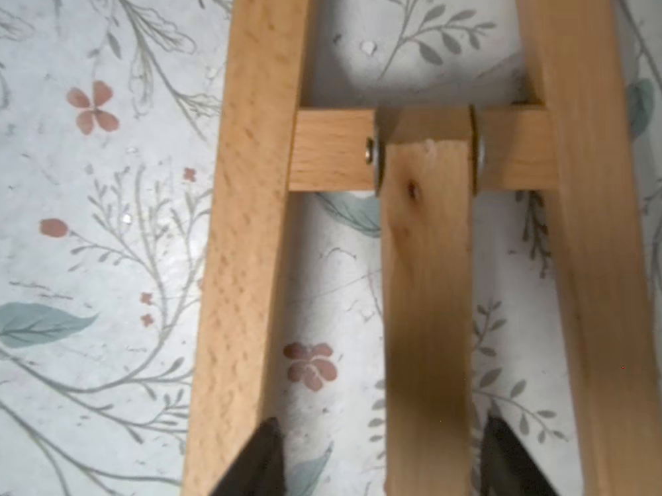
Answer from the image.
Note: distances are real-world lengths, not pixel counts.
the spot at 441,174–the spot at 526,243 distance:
5.0 cm
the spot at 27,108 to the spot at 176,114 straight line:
4.1 cm
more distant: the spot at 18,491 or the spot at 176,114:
The spot at 18,491
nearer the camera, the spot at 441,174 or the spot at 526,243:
The spot at 441,174
